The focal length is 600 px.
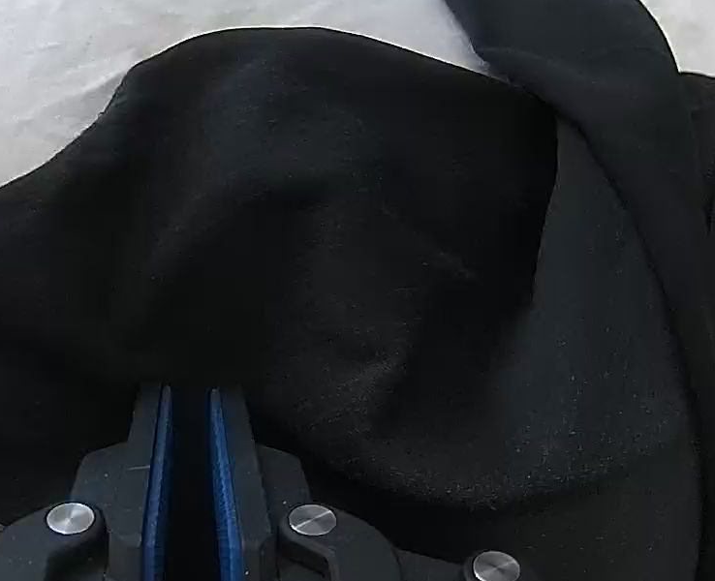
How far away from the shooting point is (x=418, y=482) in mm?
129

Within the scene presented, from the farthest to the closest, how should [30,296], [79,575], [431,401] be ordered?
[431,401], [30,296], [79,575]

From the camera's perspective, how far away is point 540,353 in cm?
14.8

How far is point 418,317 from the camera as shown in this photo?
13.8cm

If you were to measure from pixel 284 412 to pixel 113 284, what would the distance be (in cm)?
4.5

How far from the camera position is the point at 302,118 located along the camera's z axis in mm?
147

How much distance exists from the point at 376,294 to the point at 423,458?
3.8 cm

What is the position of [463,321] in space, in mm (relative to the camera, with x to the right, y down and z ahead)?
(26, 8, 145)

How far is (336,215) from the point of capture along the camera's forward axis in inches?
5.46

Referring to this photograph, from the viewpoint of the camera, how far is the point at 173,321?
120mm

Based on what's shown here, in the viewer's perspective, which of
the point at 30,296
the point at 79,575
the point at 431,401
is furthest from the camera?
the point at 431,401

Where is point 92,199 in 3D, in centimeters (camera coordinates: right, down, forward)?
(-5.8, -2.0, 12.2)

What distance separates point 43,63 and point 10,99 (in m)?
0.016

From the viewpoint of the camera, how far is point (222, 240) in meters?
0.127

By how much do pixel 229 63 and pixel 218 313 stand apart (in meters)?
0.069

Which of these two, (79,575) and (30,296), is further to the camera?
(30,296)

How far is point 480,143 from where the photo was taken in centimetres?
17.2

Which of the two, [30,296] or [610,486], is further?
[610,486]

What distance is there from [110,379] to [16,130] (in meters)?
0.065

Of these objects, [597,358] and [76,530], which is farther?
[597,358]

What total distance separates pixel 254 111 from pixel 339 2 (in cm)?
7.8

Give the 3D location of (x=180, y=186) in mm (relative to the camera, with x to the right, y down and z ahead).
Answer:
(-40, -24, 131)

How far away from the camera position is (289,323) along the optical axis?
0.128 metres
